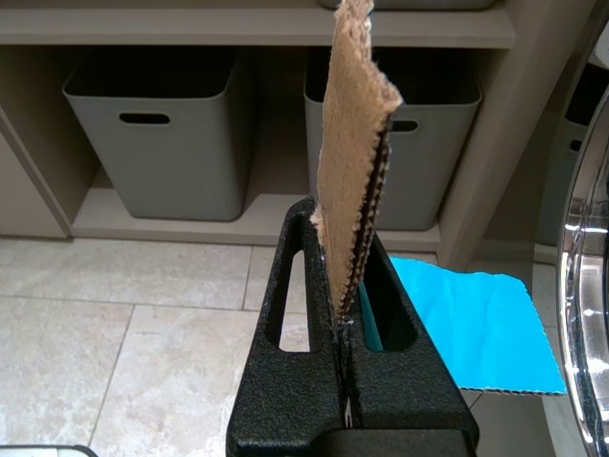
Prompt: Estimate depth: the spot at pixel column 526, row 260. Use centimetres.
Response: 47.9 cm.

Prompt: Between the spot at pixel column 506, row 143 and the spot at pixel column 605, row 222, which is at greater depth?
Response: The spot at pixel column 506, row 143.

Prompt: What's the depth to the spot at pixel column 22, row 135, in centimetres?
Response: 71.9 cm.

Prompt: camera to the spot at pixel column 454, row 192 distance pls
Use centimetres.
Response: 77.1 cm.

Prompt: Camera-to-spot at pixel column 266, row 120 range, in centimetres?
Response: 107.0 cm.

